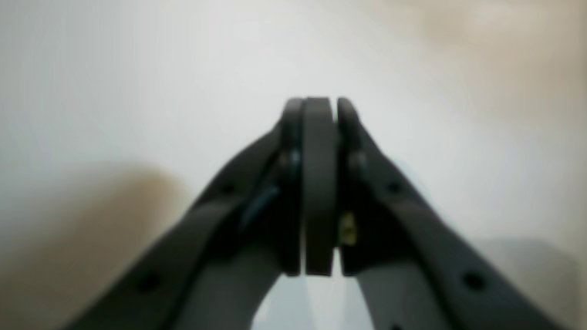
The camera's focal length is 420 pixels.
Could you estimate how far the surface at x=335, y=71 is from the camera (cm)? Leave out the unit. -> 18.1
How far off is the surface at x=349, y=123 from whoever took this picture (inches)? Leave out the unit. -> 4.1
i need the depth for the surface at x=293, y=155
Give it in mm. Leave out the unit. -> 98
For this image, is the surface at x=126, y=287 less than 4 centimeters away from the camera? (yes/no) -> No.
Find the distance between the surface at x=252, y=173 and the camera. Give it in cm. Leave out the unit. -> 9.2
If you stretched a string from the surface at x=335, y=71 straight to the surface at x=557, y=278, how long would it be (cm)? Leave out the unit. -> 12.6
